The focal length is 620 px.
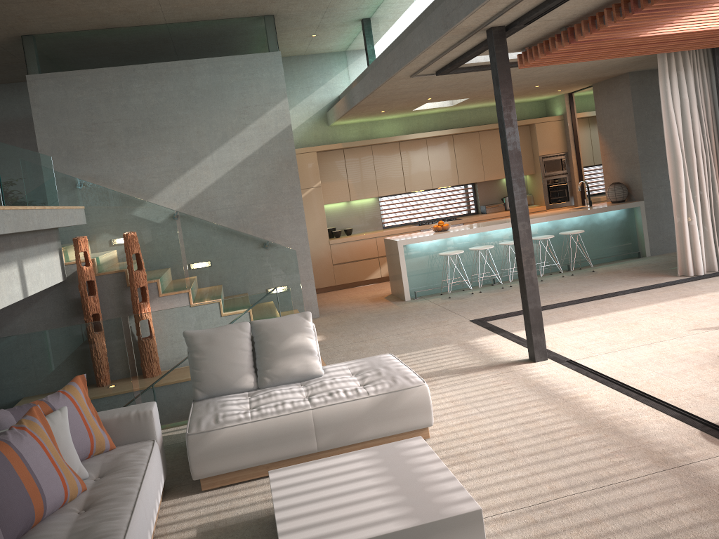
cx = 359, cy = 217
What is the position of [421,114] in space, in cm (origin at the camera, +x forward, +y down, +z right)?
(1177, -195, 118)

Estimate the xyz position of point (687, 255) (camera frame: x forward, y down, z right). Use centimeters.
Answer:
(803, 49, 425)

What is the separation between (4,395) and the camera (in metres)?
4.85

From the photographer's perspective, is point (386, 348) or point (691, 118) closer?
point (386, 348)

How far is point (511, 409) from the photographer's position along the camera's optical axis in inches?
177

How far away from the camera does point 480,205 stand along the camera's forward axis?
1216 cm

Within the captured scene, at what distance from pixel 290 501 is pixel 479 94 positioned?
26.1 ft

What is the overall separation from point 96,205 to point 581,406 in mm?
5404

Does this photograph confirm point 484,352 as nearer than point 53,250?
Yes

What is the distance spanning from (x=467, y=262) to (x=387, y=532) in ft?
22.9

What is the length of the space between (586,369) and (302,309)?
3476 mm

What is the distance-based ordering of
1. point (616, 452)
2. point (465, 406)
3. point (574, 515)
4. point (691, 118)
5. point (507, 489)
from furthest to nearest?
1. point (691, 118)
2. point (465, 406)
3. point (616, 452)
4. point (507, 489)
5. point (574, 515)

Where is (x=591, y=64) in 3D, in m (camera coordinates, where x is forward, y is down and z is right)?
(8.36, -2.07, 3.13)

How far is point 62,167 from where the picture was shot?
8.11m

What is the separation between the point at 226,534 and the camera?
131 inches

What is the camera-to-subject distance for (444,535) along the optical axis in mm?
2732

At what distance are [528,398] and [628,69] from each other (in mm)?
6682

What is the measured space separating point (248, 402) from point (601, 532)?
2.34 meters

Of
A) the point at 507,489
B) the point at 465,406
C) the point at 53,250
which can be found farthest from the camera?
the point at 53,250

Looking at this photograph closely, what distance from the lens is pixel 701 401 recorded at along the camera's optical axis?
4.22 meters

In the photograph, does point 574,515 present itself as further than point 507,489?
No

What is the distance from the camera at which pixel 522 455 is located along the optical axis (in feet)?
12.3

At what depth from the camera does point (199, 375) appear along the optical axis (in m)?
4.44
